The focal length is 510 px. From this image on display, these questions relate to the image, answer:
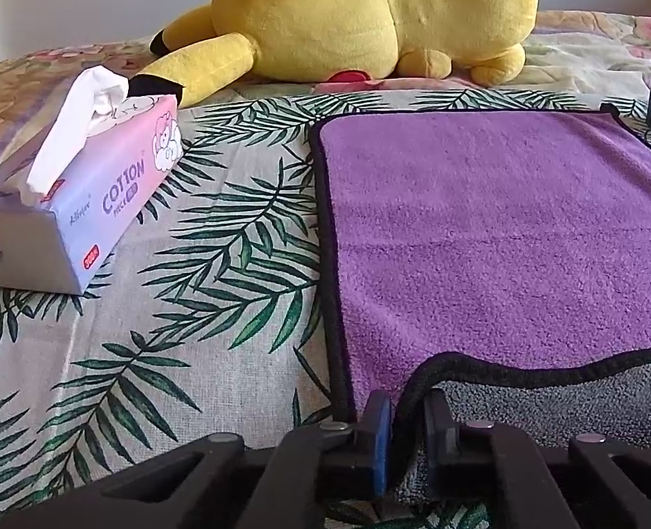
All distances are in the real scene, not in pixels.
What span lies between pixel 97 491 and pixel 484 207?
25.2 cm

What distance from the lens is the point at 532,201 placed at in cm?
27.9

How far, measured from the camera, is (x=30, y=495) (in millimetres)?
154

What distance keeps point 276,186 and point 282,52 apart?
0.232 metres

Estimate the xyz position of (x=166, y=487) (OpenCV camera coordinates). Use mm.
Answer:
(-30, 39, 81)

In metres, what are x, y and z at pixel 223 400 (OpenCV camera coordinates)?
(-0.039, 0.050, 0.184)

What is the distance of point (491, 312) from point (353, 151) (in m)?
0.169

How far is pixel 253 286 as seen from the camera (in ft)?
0.770

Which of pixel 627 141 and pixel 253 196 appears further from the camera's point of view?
pixel 627 141

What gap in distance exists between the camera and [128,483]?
7.7cm

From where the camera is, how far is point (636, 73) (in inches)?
22.20

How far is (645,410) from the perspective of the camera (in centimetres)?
14.9

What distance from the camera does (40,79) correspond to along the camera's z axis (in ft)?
1.875

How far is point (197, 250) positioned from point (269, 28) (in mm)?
304

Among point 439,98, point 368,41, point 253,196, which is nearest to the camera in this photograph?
point 253,196

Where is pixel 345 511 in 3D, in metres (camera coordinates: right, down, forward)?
(0.004, 0.079, 0.150)

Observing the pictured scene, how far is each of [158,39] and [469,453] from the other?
0.712 metres

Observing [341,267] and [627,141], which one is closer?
[341,267]

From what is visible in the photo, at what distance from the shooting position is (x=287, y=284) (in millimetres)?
234

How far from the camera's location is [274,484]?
0.077m

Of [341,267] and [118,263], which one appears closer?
[341,267]

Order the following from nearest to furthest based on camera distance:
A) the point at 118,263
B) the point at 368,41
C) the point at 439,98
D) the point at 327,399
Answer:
1. the point at 327,399
2. the point at 118,263
3. the point at 439,98
4. the point at 368,41

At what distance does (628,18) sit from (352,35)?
0.628 meters
